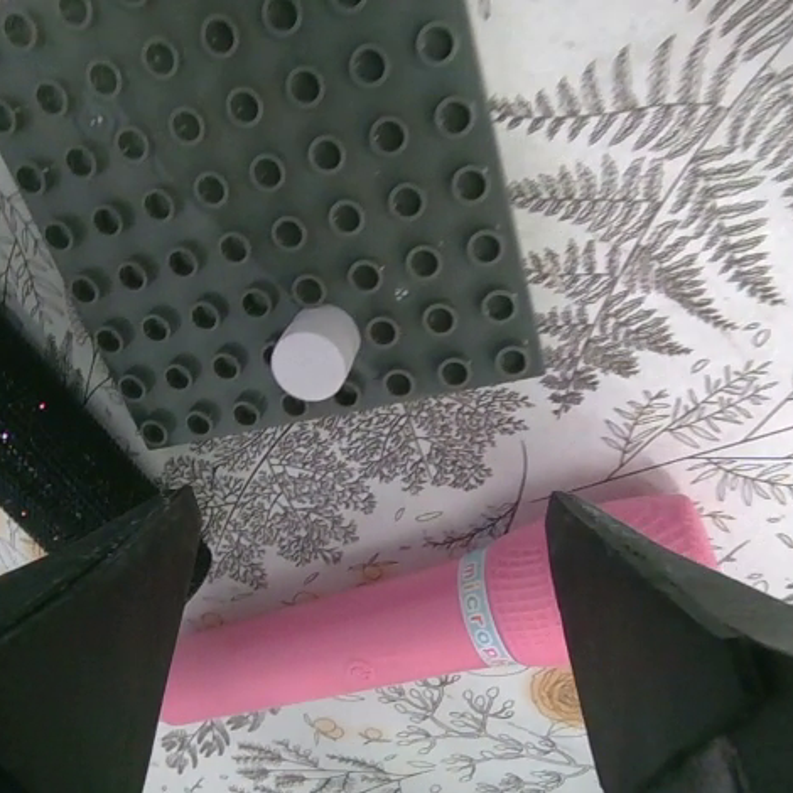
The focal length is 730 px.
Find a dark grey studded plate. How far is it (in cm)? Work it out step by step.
Position in the image: (245, 144)
Opposite edges: (44, 231), (495, 146)
Span in pixels = sqrt((495 - 44)^2 + (231 - 146)^2) = 459 px
Real span: about 12.4 cm
Depth = focal length * real span / span in pixels = 730 * 12.4 / 459 = 19.7 cm
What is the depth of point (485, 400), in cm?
21.7
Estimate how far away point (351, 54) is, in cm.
16.7
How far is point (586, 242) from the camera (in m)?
0.189
